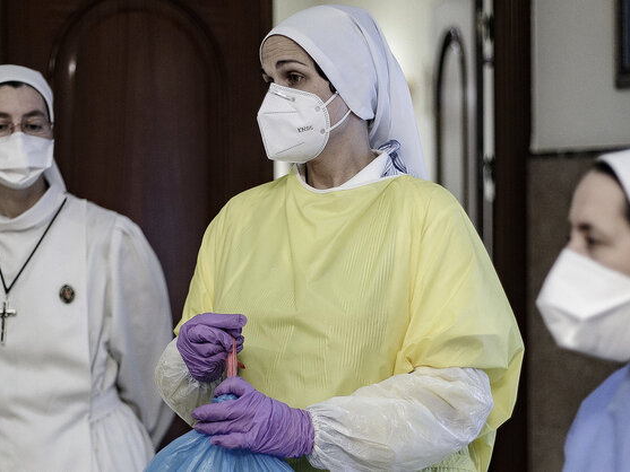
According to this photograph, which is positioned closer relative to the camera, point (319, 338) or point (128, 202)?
point (319, 338)

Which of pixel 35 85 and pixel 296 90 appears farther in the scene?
pixel 35 85

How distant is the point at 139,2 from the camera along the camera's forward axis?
3433mm

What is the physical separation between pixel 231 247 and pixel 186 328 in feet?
0.83

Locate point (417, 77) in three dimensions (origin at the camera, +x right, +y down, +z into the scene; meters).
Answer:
(0.55, -0.85, 5.22)

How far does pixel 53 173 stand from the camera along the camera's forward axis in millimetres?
2758

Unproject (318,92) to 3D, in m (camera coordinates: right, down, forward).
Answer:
(0.01, -0.29, 1.98)

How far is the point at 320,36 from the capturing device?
195 cm

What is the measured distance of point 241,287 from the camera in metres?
1.98

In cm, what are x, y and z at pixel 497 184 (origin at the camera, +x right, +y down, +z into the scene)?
(64, -18, 344)

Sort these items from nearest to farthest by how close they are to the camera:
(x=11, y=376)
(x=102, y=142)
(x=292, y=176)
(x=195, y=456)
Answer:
1. (x=195, y=456)
2. (x=292, y=176)
3. (x=11, y=376)
4. (x=102, y=142)

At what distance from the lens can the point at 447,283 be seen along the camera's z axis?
1789mm

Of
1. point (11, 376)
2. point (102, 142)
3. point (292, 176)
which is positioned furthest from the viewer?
point (102, 142)

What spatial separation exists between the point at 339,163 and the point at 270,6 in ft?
5.39

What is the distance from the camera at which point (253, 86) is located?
349 cm

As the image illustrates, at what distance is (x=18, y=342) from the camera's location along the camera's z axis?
8.41 ft

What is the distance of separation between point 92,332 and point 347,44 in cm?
114

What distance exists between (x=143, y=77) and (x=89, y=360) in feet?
4.04

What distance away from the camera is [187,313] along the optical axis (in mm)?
2125

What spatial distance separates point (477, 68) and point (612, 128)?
0.95 m

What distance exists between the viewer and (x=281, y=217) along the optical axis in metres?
2.03

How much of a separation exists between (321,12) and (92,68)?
5.30ft

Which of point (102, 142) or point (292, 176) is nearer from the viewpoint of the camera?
point (292, 176)
